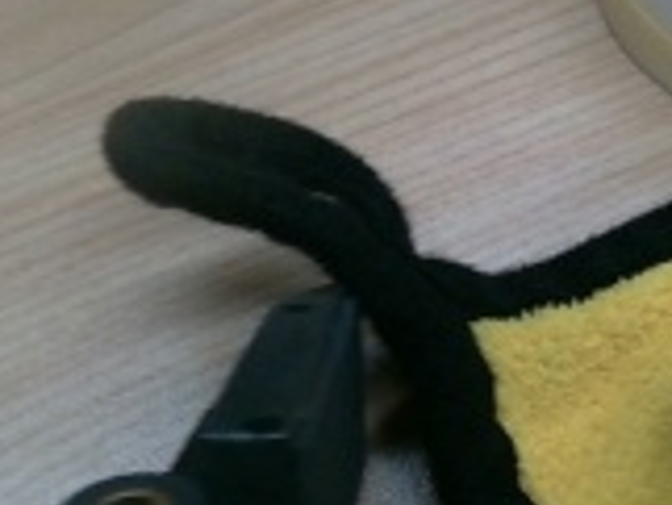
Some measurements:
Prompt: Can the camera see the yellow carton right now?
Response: Nope

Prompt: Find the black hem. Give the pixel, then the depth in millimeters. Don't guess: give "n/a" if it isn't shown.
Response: 490,498, 91 millimetres

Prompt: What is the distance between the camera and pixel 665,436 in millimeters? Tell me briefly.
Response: Maybe 91 millimetres.

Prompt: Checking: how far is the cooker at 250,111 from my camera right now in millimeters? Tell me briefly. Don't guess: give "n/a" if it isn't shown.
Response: n/a

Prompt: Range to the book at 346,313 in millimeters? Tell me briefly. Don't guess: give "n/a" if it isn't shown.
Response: n/a

